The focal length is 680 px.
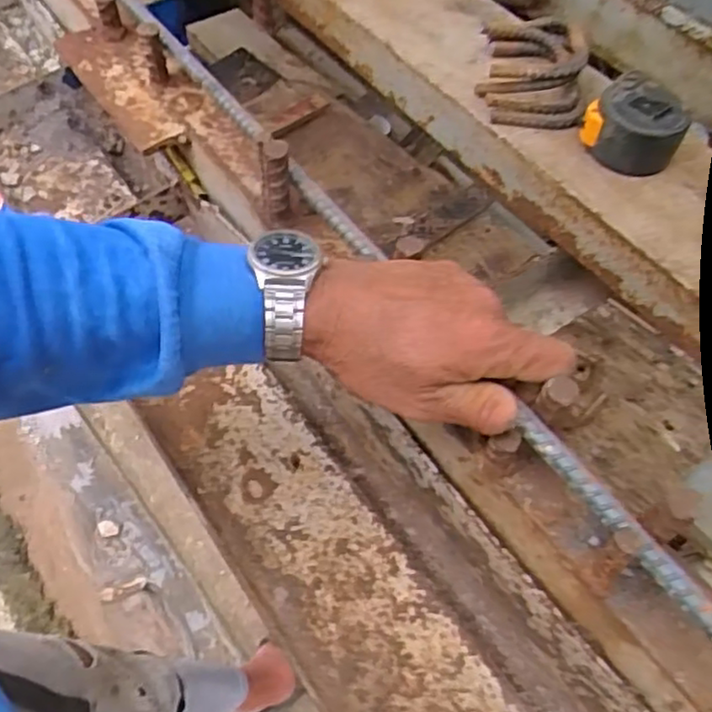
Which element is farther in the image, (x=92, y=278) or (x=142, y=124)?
(x=142, y=124)

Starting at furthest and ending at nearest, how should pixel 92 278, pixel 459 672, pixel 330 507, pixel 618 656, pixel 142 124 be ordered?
1. pixel 142 124
2. pixel 330 507
3. pixel 459 672
4. pixel 618 656
5. pixel 92 278

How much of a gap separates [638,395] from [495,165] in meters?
0.584

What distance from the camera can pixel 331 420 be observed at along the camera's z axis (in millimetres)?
511

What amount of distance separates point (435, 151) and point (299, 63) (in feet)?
1.153

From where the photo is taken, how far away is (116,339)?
1.041 ft

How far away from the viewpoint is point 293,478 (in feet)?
1.512

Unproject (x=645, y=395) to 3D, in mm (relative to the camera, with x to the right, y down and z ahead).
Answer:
(429, 58, 1004)

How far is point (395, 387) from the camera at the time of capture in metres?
0.333

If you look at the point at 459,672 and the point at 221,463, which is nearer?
the point at 459,672

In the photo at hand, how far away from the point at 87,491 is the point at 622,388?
3.724 ft

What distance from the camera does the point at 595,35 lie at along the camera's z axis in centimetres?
79.3

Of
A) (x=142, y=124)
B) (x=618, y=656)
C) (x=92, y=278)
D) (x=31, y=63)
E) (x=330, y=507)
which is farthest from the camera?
(x=31, y=63)

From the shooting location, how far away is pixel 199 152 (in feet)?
1.721

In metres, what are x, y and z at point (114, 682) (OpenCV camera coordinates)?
(-0.233, 0.315, 0.651)

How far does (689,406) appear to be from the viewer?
98.9 cm

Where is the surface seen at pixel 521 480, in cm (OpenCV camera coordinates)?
(9.0, 6.8, 36.7)

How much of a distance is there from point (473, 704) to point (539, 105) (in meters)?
0.436

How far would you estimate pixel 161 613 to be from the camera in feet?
4.432

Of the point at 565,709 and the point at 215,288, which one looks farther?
the point at 565,709

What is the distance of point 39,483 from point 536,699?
1.362 m

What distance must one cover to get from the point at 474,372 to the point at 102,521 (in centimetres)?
132.9

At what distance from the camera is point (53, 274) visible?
0.303 metres
